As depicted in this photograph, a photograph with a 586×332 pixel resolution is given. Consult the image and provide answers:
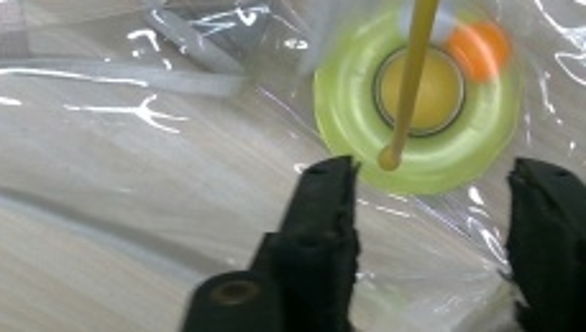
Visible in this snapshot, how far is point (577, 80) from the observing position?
0.261m

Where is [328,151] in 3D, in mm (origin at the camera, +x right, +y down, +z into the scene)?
(19, -7, 287)

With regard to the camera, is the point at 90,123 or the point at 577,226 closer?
the point at 577,226

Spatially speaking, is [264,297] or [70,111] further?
[70,111]

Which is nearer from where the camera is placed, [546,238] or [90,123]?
[546,238]

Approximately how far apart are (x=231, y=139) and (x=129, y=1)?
8.2cm

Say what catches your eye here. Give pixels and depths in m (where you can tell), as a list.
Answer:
- disc [356,103]
- bag [101,26]: 0.291 m

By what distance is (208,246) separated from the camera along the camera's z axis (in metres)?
0.305

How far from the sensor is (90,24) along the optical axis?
0.291 meters

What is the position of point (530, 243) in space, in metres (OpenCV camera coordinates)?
(0.040, 0.013, 0.089)

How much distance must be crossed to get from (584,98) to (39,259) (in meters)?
0.297

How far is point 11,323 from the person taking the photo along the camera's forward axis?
1.076 ft

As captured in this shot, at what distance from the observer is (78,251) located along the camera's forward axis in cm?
31.5

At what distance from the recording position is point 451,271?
289 millimetres

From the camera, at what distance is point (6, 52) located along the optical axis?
0.984 ft

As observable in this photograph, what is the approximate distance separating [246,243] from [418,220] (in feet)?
0.299

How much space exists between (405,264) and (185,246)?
0.117 meters

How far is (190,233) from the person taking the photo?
30.5cm
